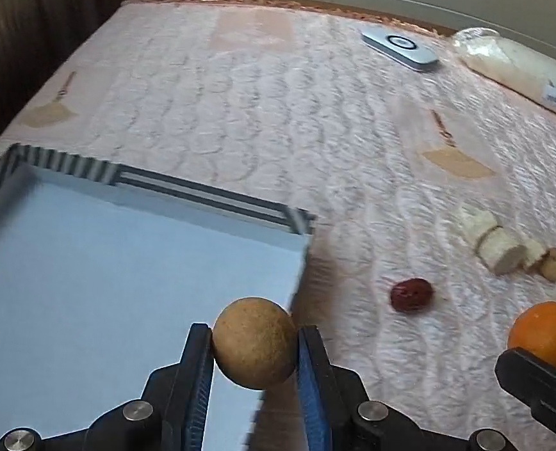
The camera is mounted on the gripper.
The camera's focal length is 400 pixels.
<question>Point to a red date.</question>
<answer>[411, 295]</answer>
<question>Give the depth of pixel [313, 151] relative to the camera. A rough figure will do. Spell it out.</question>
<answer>Thirty-one centimetres.</answer>
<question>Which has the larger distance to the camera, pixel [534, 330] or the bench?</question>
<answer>Not in this picture.</answer>
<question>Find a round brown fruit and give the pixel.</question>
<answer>[254, 342]</answer>
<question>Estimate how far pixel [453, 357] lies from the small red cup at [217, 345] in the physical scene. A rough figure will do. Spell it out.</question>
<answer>No small red cup visible.</answer>
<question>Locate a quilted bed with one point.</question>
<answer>[257, 115]</answer>
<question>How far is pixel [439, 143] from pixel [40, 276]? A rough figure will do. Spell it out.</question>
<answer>Thirty-five centimetres.</answer>
